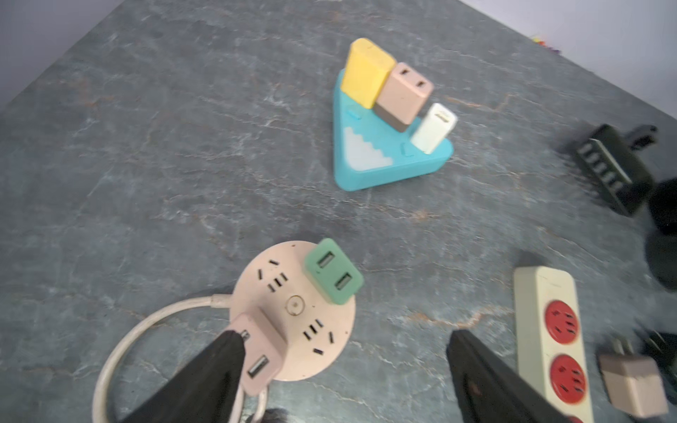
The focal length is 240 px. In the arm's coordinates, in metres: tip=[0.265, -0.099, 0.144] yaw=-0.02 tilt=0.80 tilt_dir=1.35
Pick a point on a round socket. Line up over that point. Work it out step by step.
Round socket: pixel (290, 318)
Where the gripper would land: (315, 315)
Gap right in the picture ≈ -0.020 m
Gap up in the picture ≈ -0.001 m
Picture right, in the arm's axes = (cos(yaw), sin(yaw)) = (cos(-0.02), sin(-0.02)) = (1.000, -0.020)
Picture up, in the arm's axes = (-sin(yaw), cos(yaw)) = (0.020, 1.000)
Move = gap right × picture right + gap up × picture up = -0.020 × (1.000, -0.020) + (-0.001) × (0.020, 1.000) = (-0.020, -0.001) m
Goal = tip + move = (0.265, -0.099) + (-0.020, -0.001) = (0.245, -0.100) m
Length of the move = √((-0.020)² + (-0.001)²) = 0.02002 m
Lined up before moving (within 0.02 m)? 0.02002 ≥ 0.02, so no
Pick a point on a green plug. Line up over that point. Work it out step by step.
Green plug: pixel (332, 271)
Where the gripper would land: (315, 315)
Gap right in the picture ≈ 0.006 m
Gap up in the picture ≈ 0.030 m
Picture right, in the arm's axes = (cos(yaw), sin(yaw)) = (cos(-0.02), sin(-0.02)) = (1.000, -0.020)
Picture up, in the arm's axes = (-sin(yaw), cos(yaw)) = (0.020, 1.000)
Move = gap right × picture right + gap up × picture up = 0.006 × (1.000, -0.020) + 0.030 × (0.020, 1.000) = (0.007, 0.030) m
Goal = tip + move = (0.265, -0.099) + (0.007, 0.030) = (0.272, -0.069) m
Length of the move = √(0.007² + 0.030²) = 0.031 m
Lined up before moving (within 0.02 m)? 0.031 ≥ 0.02, so no
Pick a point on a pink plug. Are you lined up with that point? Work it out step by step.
Pink plug: pixel (258, 351)
Where the gripper would land: (315, 315)
Gap right in the picture ≈ -0.038 m
Gap up in the picture ≈ -0.014 m
Picture right, in the arm's axes = (cos(yaw), sin(yaw)) = (cos(-0.02), sin(-0.02)) = (1.000, -0.020)
Picture up, in the arm's axes = (-sin(yaw), cos(yaw)) = (0.020, 1.000)
Move = gap right × picture right + gap up × picture up = -0.038 × (1.000, -0.020) + (-0.014) × (0.020, 1.000) = (-0.038, -0.013) m
Goal = tip + move = (0.265, -0.099) + (-0.038, -0.013) = (0.227, -0.112) m
Length of the move = √((-0.038)² + (-0.013)²) = 0.040 m
Lined up (within 0.02 m)? 0.040 ≥ 0.02, so no
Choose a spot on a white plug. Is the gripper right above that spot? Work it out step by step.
White plug: pixel (432, 128)
Where the gripper would land: (315, 315)
Gap right in the picture ≈ 0.101 m
Gap up in the picture ≈ 0.154 m
Picture right, in the arm's axes = (cos(yaw), sin(yaw)) = (cos(-0.02), sin(-0.02)) = (1.000, -0.020)
Picture up, in the arm's axes = (-sin(yaw), cos(yaw)) = (0.020, 1.000)
Move = gap right × picture right + gap up × picture up = 0.101 × (1.000, -0.020) + 0.154 × (0.020, 1.000) = (0.104, 0.152) m
Goal = tip + move = (0.265, -0.099) + (0.104, 0.152) = (0.369, 0.053) m
Length of the move = √(0.104² + 0.152²) = 0.184 m
Lined up (within 0.02 m)? 0.184 ≥ 0.02, so no
